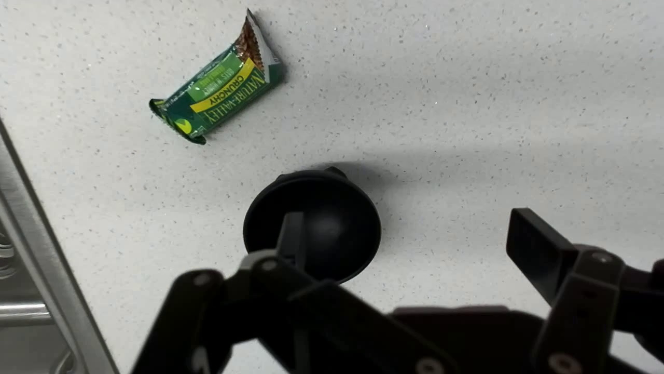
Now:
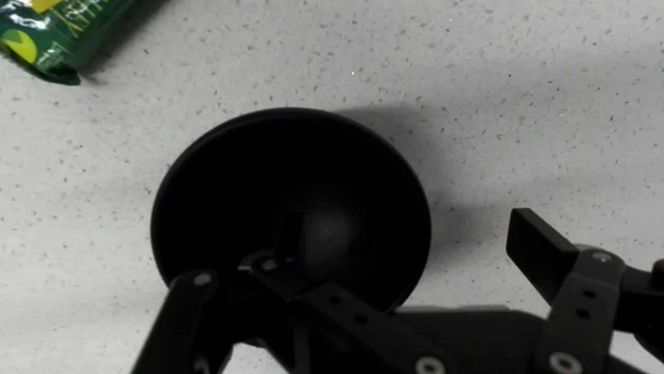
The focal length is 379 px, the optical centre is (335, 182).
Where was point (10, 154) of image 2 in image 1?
[156, 170]
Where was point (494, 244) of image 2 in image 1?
[424, 240]
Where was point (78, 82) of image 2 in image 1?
[205, 141]
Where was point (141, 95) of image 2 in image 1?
[233, 146]
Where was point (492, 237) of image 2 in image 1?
[422, 236]
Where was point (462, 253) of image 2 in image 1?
[405, 244]
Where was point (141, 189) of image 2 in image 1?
[224, 195]
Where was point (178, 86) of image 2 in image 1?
[254, 143]
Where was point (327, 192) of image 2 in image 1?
[329, 206]
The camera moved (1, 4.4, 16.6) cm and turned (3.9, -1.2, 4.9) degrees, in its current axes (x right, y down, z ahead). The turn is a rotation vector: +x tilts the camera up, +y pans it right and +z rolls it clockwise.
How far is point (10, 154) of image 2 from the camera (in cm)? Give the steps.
In image 1: (156, 170)
Lens distortion: small
With the camera's turn undone = (156, 170) rotated by (-3.9, 1.2, -4.9) degrees = (166, 211)
Shift in x = 166 - 10 = 156 px
Pixels from centre = 166 - 335 = -169 px
Depth = (focal length * move right - pixels from centre * move ahead) / shift = (379 * 1 - (-169) * 16.6) / 156 = (379 - (-2805.4)) / 156 = 3184.4 / 156 = 20.4 cm
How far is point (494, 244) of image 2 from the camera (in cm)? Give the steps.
In image 1: (424, 240)
Lens distortion: small
With the camera's turn undone = (424, 240) rotated by (-3.9, 1.2, -4.9) degrees = (439, 259)
Shift in x = 439 - 494 = -55 px
Pixels from centre = 439 - 335 = 104 px
Depth = (focal length * move right - pixels from centre * move ahead) / shift = (379 * 1 - 104 * 16.6) / (-55) = (379 - 1726.4) / (-55) = -1347.4 / (-55) = 24.5 cm
